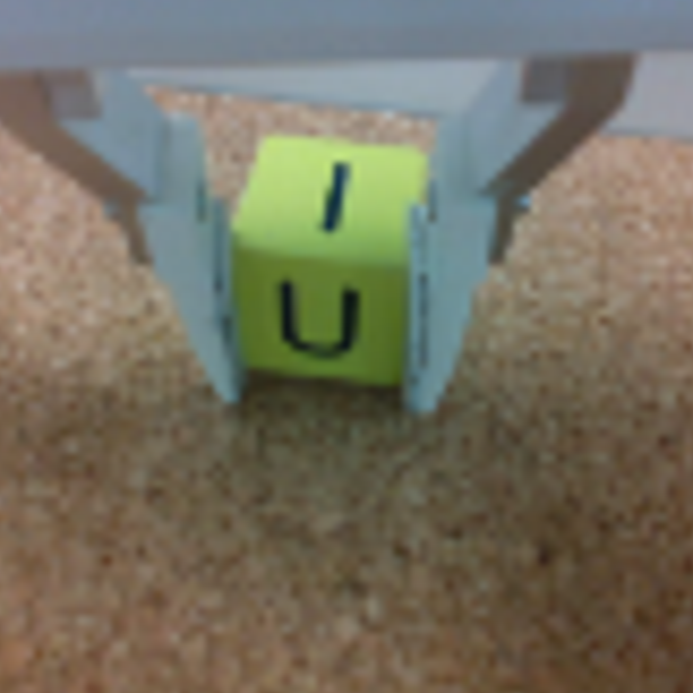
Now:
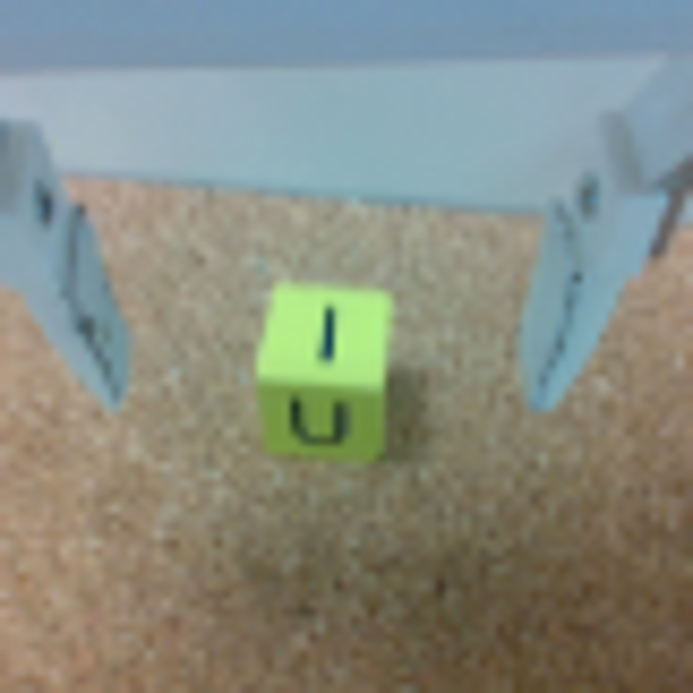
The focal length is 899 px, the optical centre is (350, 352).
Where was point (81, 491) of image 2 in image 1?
[26, 424]
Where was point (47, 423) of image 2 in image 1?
out of view
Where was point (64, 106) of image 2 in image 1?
out of view
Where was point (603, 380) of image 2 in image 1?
out of view
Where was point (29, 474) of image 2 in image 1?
out of view
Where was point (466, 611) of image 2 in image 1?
[586, 588]
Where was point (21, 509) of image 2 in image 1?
out of view
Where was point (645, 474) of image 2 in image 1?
out of view
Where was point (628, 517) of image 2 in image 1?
out of view
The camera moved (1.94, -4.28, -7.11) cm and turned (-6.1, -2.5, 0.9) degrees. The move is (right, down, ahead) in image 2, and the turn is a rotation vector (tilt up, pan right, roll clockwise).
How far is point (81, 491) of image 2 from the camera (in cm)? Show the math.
Same point in image 1: (26, 424)
Lens distortion: small
Corrected for the turn = (26, 424) rotated by (6.1, 2.5, -0.9) degrees = (71, 332)
Shift in y = 332 − 491 = -159 px
Pixels from centre = 332 − 352 = -20 px
Depth = (focal length × move down − pixels from centre × move ahead) / shift = (899 × (-4.28) − (-20) × (-7.11)) / (-159) = (-3847.72 − 142.2) / (-159) = -3989.92 / (-159) = 25.1 cm
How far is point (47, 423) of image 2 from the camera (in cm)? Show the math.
Same point in image 1: out of view, so can't triangulate
Estimated depth ≈ 26.5 cm
